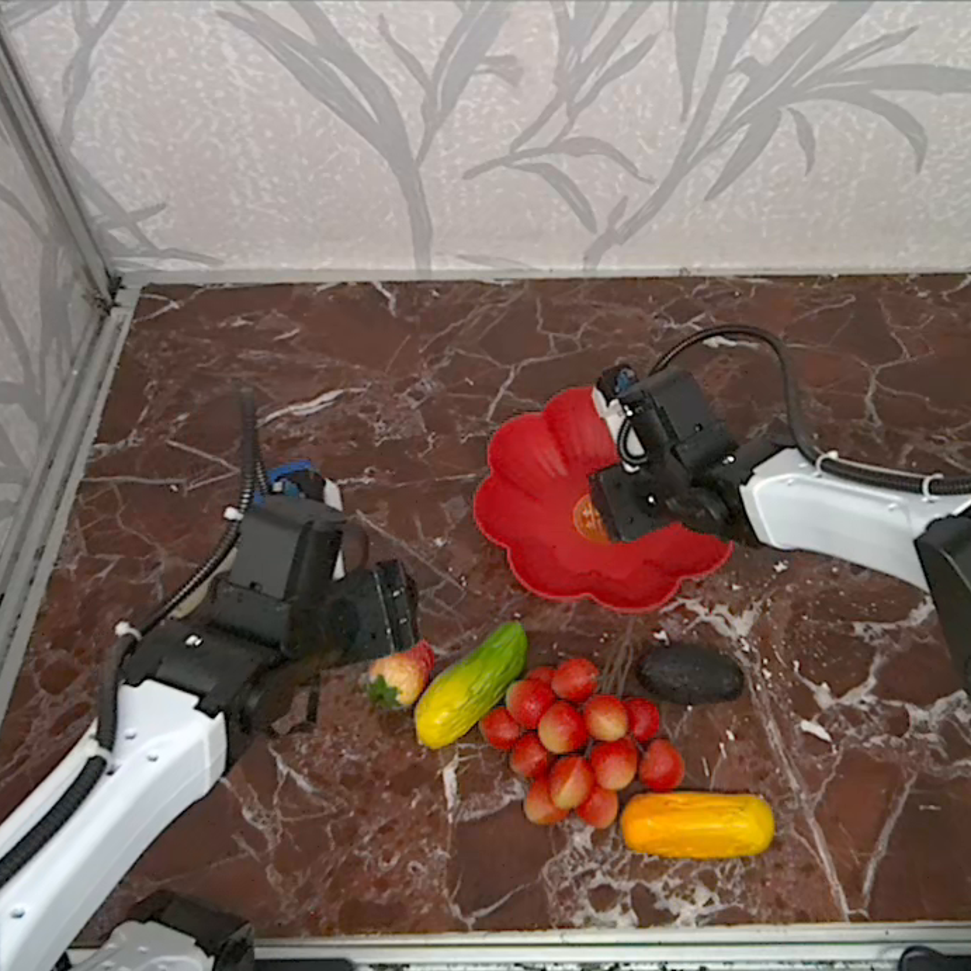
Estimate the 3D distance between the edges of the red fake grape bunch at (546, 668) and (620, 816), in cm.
12.9
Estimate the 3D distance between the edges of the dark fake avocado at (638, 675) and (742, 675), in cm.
9.0
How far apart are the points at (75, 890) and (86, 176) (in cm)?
87.0
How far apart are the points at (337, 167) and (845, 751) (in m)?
0.787
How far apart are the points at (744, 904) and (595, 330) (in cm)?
61.1
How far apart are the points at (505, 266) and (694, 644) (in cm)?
53.4
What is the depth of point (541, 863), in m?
0.827
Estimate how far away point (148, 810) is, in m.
0.524
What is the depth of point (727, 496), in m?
0.744
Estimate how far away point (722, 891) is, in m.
0.815
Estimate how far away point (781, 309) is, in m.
1.219
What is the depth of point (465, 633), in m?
0.954
